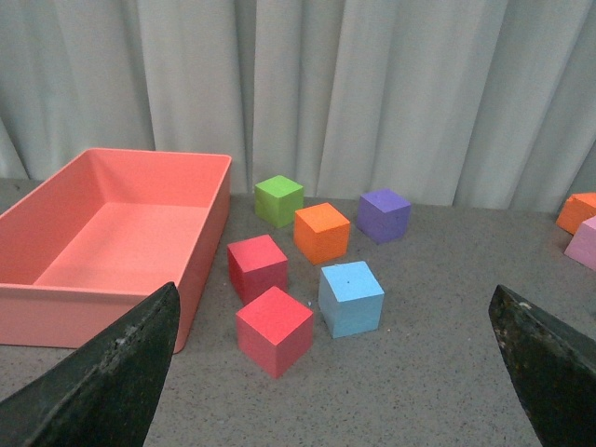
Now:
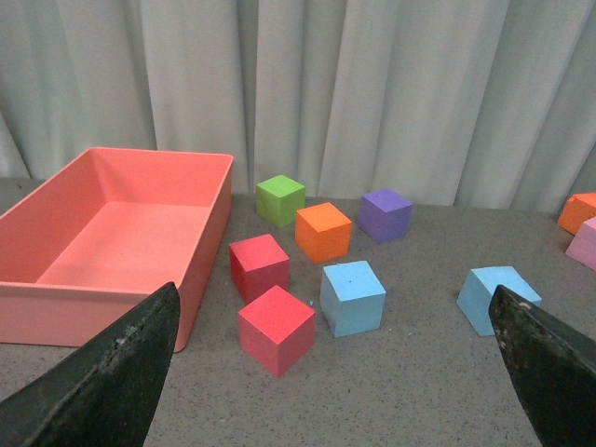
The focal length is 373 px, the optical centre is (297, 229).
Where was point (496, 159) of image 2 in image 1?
[495, 159]
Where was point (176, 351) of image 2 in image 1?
[175, 352]
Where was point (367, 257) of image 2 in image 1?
[365, 258]
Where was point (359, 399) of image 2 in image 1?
[358, 400]
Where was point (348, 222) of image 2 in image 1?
[347, 222]
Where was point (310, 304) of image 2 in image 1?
[308, 304]
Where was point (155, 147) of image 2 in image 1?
[154, 148]
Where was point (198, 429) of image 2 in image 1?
[196, 431]
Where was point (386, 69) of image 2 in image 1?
[384, 69]
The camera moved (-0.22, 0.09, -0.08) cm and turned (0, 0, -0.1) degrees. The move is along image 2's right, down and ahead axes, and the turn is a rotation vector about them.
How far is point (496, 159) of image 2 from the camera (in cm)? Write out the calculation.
In image 1: (495, 159)
Lens distortion: small
Without the rotation = (495, 159) rotated by (0, 0, 0.1) degrees = (495, 159)
Disparity in x = 495 - 496 = -1 px, too small to triangulate
Estimated depth ~ 67.9 cm
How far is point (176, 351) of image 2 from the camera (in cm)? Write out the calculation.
In image 1: (175, 352)
Lens distortion: small
Without the rotation = (175, 352) rotated by (0, 0, 0.1) degrees = (175, 352)
Disparity in x = 175 - 176 = -1 px, too small to triangulate
Estimated depth ~ 40.6 cm
